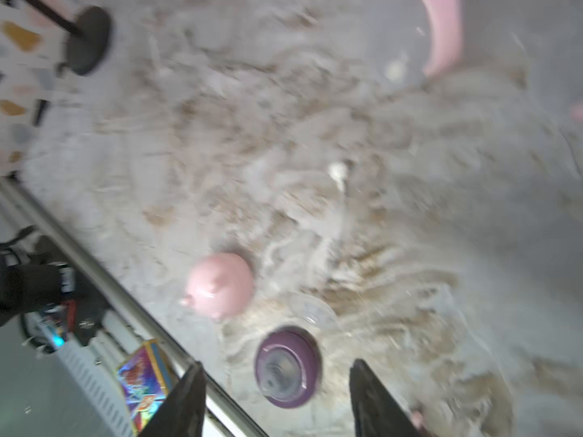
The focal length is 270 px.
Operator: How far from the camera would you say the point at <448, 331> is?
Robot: 237 mm.
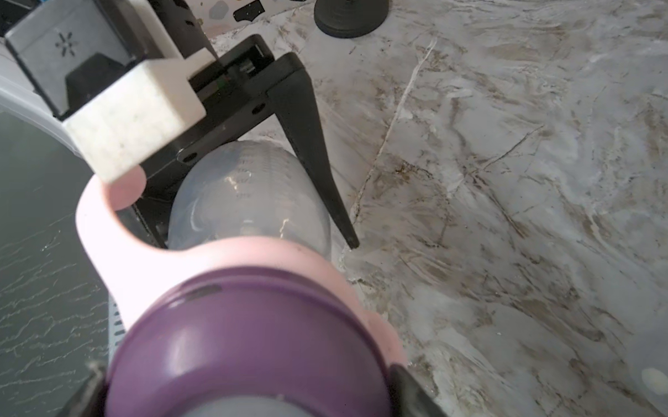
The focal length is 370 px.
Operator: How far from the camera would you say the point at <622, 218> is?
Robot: 457 mm.
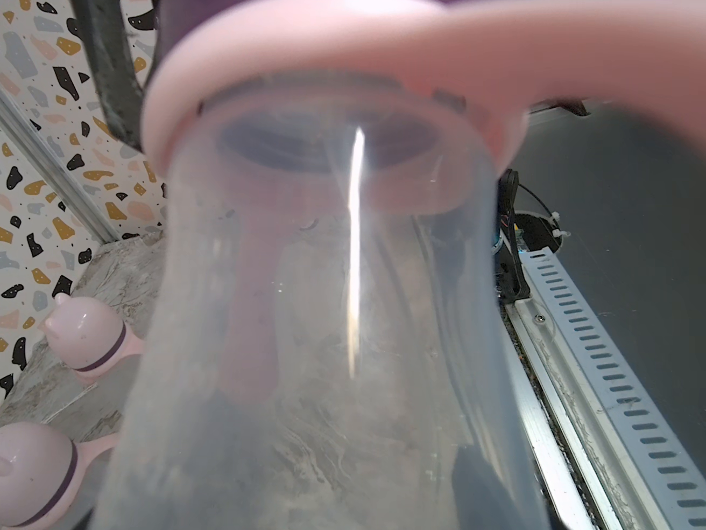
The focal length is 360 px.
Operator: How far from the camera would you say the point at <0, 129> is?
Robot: 599 mm.
